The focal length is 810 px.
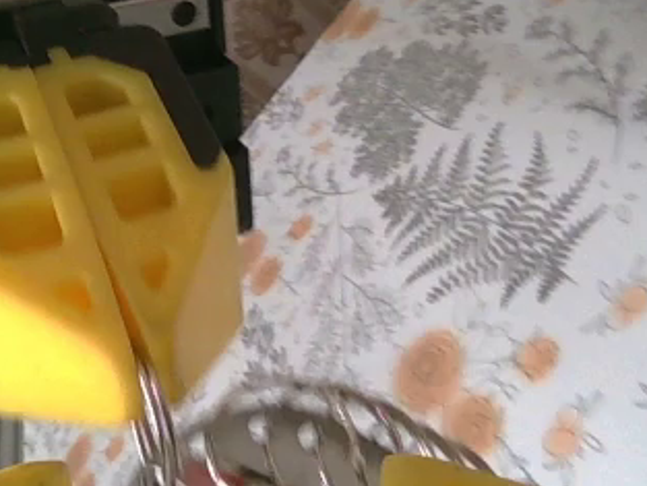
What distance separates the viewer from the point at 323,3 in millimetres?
739

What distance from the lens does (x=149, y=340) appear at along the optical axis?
0.365ft

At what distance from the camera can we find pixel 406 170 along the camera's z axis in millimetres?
480

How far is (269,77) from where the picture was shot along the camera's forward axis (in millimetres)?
751

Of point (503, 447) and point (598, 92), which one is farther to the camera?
point (598, 92)

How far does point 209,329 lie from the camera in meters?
0.128

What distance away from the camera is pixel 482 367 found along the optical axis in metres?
0.362

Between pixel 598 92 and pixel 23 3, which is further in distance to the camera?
pixel 598 92

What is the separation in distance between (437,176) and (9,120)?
343 millimetres

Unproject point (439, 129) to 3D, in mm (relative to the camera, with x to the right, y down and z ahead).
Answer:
(66, -66, 478)

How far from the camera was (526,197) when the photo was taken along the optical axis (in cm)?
39.6

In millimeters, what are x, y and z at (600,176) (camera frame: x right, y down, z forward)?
(120, -30, 370)

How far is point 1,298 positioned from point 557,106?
13.83 inches

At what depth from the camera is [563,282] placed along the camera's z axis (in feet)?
1.161

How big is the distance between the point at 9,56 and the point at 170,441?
77 millimetres

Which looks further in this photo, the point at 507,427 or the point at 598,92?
the point at 598,92

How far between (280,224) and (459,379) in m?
0.220
